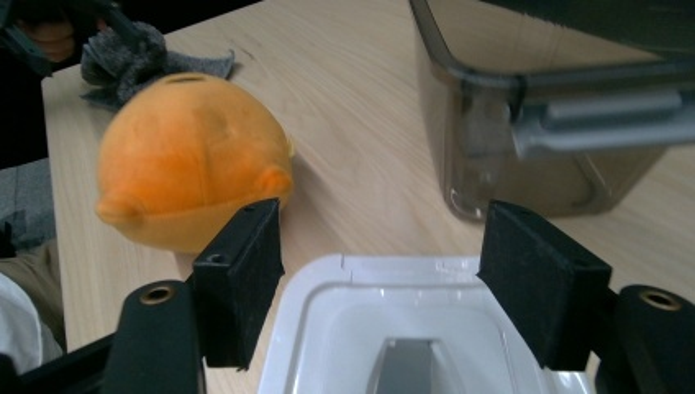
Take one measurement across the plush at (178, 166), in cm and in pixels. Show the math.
True size ~ 12.7 cm
Edge pixels: (97, 210), (271, 116)
Size in the image = sqrt((271 - 97)**2 + (210 - 116)**2) = 198 px
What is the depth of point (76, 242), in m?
0.297
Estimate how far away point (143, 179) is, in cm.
20.1
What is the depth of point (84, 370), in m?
0.061
